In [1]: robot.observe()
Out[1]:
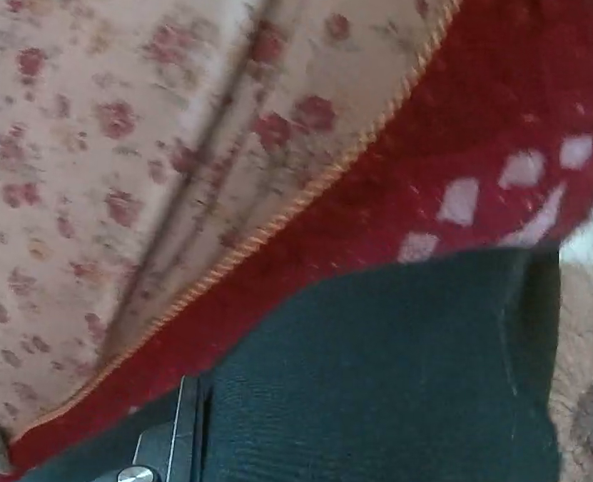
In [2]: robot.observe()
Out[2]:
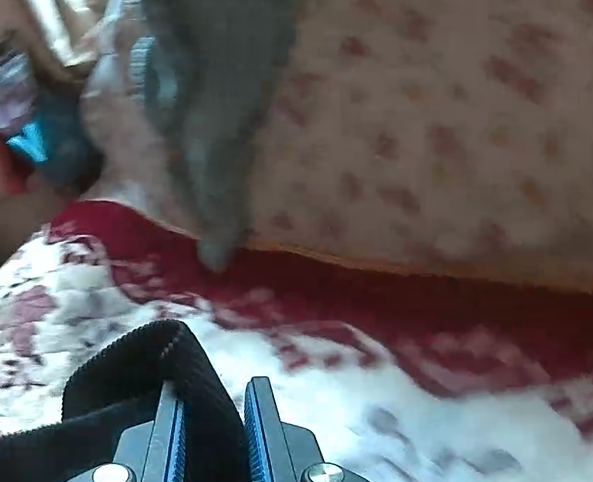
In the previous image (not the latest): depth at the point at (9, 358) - 39.3 cm
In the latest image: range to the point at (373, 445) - 26.5 cm
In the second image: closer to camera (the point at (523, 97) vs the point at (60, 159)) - The point at (523, 97)
